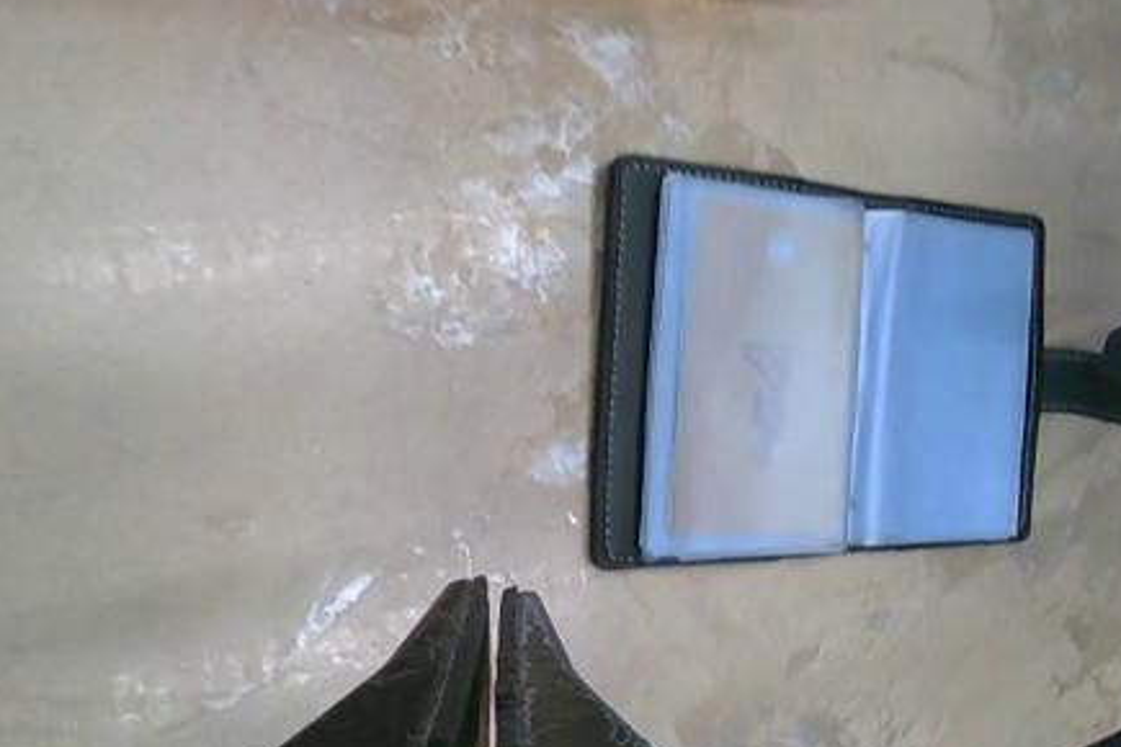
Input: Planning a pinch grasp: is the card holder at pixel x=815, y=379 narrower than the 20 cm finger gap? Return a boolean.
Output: True
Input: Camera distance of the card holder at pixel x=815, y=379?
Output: About 27.4 cm
